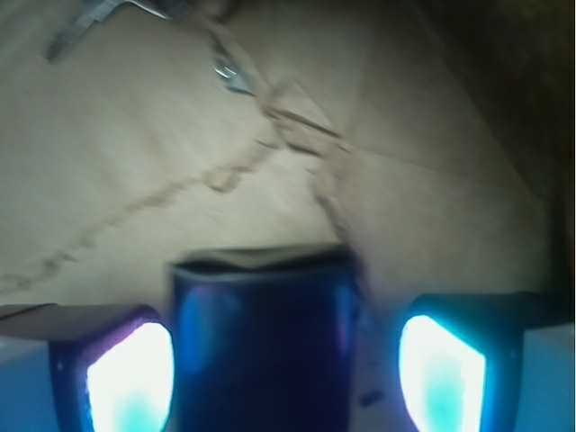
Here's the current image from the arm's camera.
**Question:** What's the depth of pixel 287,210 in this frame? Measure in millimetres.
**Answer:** 83 mm.

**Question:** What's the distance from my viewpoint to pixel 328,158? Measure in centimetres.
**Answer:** 8 cm.

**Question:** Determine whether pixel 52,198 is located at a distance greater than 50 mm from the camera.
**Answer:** Yes.

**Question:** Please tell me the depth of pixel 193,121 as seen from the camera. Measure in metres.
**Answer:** 0.08 m.

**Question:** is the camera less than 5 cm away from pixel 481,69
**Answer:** No.

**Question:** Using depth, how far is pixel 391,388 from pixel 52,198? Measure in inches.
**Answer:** 4 in.

